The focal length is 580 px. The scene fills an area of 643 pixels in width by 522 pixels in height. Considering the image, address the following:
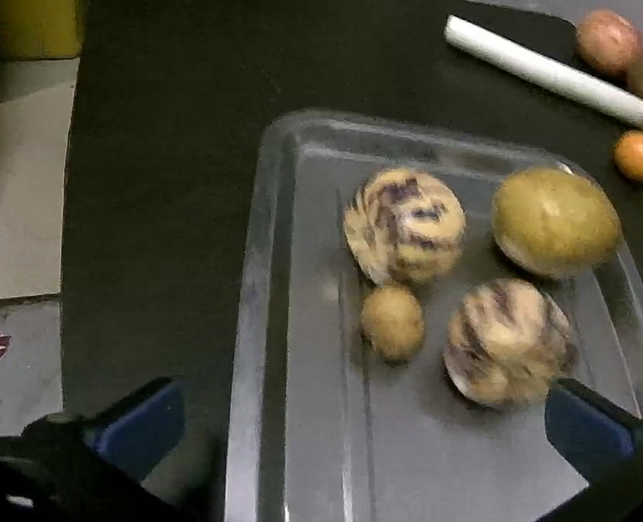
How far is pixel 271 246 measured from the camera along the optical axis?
9.87 inches

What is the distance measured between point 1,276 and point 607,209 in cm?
113.5

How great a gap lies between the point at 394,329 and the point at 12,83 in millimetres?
1603

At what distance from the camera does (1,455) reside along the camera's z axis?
0.277 feet

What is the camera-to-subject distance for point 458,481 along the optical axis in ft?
0.693

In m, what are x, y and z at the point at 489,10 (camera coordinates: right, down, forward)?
(0.159, -0.241, 0.501)

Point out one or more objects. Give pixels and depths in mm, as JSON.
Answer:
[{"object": "metal tray", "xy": [251, 289], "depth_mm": 234}, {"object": "large yellow-green fruit", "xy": [555, 221], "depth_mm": 253}, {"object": "small brown fruit", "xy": [392, 324], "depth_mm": 228}]

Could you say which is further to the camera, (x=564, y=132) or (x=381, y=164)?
(x=564, y=132)

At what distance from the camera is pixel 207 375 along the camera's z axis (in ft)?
0.735

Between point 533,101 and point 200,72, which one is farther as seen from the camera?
point 533,101

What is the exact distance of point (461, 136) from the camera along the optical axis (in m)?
0.327

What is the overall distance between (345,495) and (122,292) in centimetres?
12.6

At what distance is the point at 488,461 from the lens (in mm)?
219

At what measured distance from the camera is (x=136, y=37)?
366 mm

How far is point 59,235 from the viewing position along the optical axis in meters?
1.147

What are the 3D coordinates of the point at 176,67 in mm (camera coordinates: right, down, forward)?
(-95, -123, 349)

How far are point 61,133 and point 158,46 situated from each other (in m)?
1.130

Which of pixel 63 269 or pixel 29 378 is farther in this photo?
pixel 29 378
